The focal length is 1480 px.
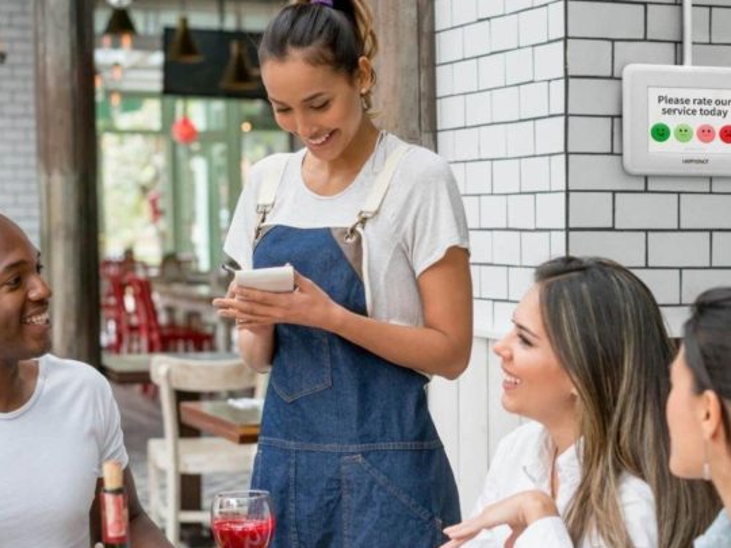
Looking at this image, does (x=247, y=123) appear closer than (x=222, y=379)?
No

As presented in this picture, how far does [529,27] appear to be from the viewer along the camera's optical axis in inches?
148

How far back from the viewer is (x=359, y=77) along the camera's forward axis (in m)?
2.57

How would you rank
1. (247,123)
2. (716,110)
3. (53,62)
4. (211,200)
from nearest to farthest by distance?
(716,110), (53,62), (247,123), (211,200)

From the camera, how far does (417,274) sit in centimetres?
256

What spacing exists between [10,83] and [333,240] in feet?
30.1

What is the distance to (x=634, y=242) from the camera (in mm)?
3688

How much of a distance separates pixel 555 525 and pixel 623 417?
206 millimetres

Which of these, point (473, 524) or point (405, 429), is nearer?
point (473, 524)

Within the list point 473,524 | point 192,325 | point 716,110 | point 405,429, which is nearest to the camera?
point 473,524

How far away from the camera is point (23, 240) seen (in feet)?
7.74

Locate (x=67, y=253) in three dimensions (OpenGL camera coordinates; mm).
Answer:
(-1504, 102, -7526)

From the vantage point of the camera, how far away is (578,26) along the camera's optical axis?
361cm

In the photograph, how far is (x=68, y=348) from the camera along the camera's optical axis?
298 inches

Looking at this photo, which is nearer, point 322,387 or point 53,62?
point 322,387

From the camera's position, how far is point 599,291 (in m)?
2.19

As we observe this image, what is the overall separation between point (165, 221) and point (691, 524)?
21491mm

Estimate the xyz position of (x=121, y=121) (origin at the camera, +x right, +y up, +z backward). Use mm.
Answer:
(-3740, 2345, -22841)

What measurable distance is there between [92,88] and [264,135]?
1505 cm

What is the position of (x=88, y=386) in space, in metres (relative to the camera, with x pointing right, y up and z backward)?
(-0.47, -0.19, -2.51)

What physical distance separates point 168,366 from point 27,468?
3514mm

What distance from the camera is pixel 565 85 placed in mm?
3615

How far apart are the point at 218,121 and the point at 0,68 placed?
11506mm
